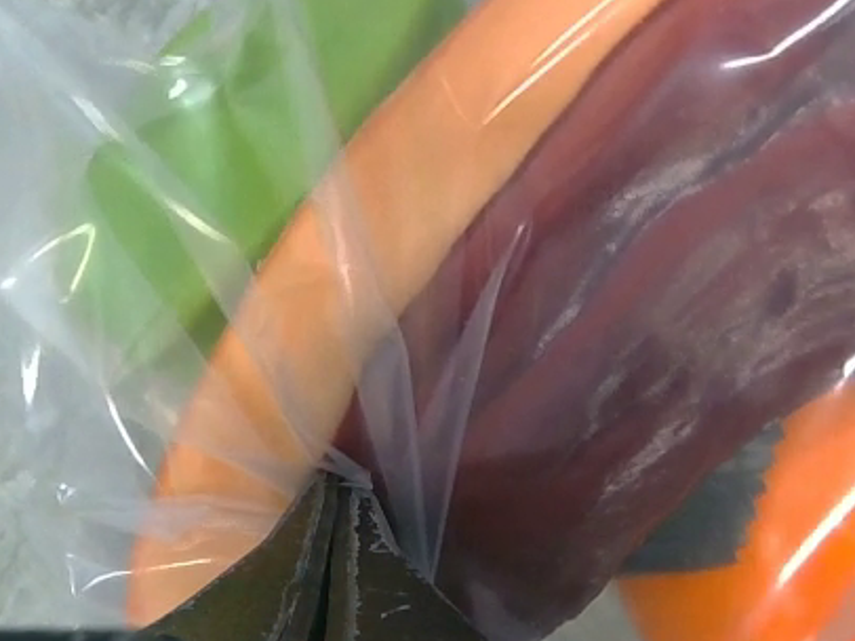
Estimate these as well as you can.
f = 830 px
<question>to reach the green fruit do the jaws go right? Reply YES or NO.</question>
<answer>NO</answer>
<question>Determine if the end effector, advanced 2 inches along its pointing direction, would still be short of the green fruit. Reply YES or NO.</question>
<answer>YES</answer>
